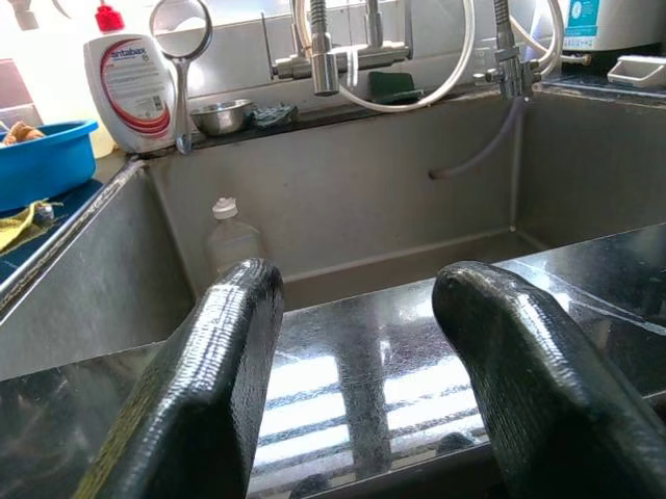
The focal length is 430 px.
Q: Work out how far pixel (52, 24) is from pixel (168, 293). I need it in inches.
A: approximately 13.3 inches
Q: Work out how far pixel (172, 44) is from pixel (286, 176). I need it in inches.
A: approximately 8.5 inches
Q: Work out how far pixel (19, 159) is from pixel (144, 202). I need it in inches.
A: approximately 5.7 inches
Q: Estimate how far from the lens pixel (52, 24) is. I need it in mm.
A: approximately 475 millimeters
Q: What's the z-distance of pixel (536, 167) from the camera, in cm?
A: approximately 59.0 centimeters
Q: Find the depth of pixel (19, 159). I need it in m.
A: approximately 0.350 meters
